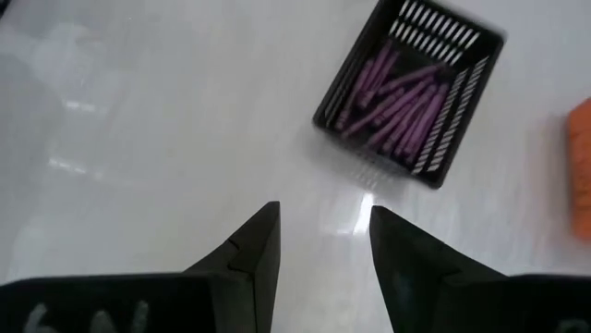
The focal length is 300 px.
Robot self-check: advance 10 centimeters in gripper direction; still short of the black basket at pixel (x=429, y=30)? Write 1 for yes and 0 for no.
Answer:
1
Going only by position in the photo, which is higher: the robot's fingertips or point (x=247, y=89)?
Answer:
point (x=247, y=89)
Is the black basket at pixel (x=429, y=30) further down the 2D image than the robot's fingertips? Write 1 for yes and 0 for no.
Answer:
0
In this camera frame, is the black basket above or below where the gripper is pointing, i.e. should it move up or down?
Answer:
up
